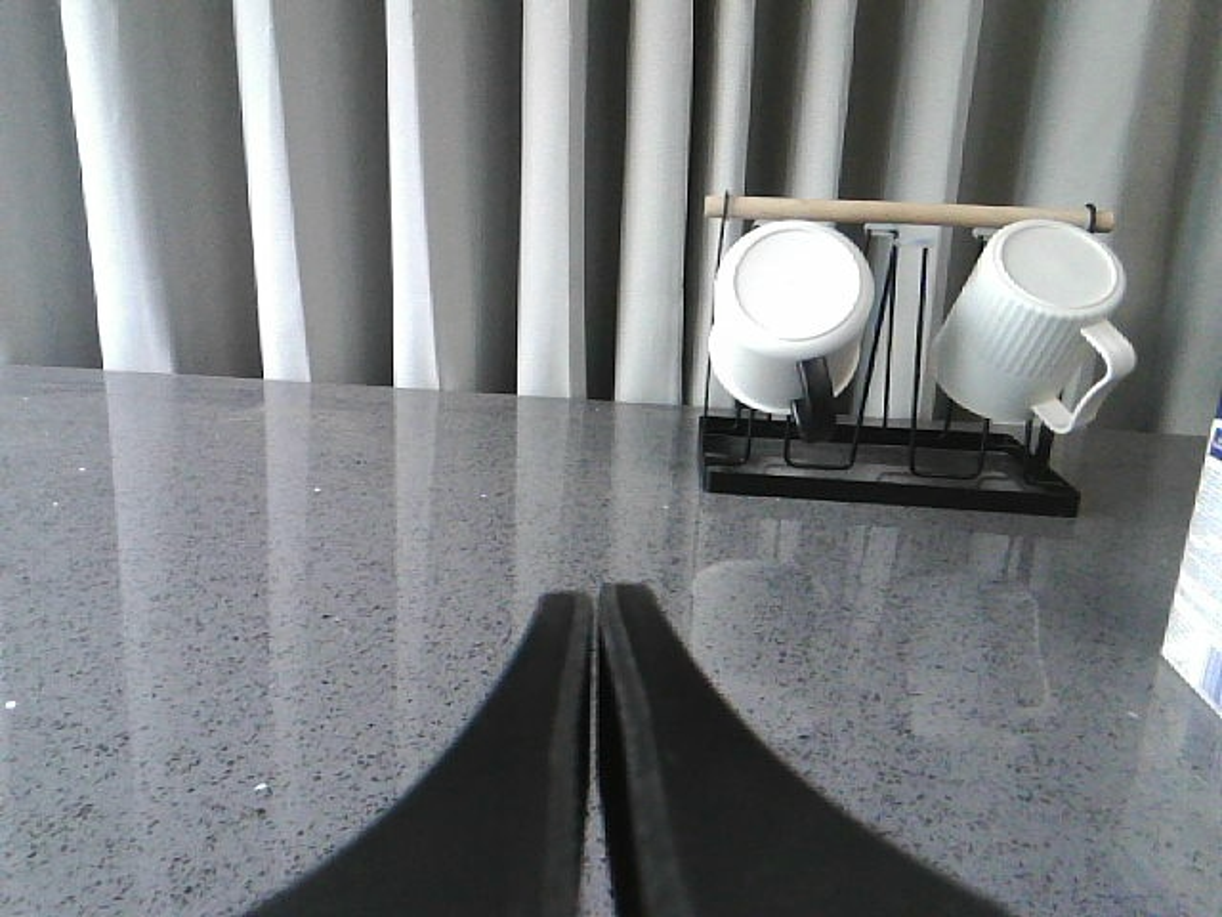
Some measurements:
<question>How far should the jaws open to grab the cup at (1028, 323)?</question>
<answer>About 0.098 m.</answer>
